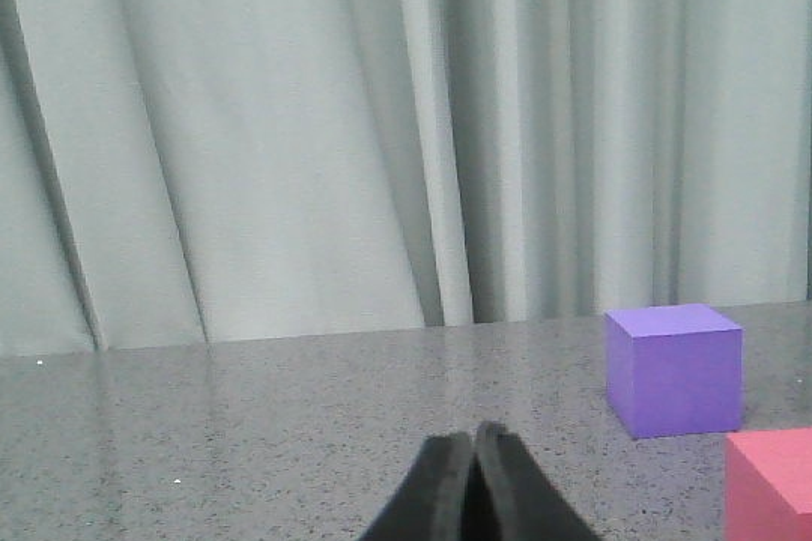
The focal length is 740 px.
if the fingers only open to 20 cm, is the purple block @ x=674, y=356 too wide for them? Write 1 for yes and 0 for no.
0

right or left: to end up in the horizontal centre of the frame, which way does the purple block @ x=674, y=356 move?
left

